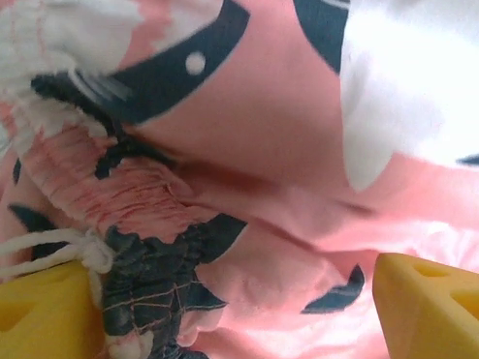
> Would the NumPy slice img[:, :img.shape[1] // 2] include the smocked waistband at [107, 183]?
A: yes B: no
A
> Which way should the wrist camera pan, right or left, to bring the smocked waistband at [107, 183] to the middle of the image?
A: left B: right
A
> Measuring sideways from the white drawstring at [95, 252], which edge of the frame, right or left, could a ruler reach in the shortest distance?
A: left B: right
A
